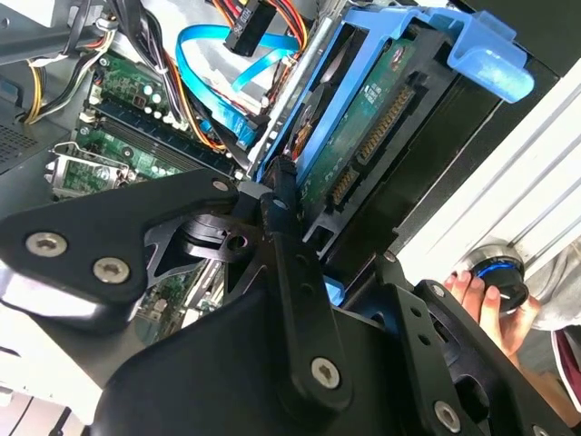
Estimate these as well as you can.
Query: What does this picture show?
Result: A black gripper is held over the inside of an open computer with green circuit boards, coloured cables and a blue drive holder, while a hand grips a dark round object at the right.
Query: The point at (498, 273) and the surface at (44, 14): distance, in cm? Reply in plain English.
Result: Close to 45.2 centimetres.
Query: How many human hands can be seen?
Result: One hand
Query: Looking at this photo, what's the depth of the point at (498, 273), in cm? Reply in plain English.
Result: The camera is 40.3 centimetres from the point at (498, 273).
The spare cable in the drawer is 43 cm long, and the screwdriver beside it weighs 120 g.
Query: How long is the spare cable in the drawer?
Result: 43 cm
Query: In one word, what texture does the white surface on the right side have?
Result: Ridged
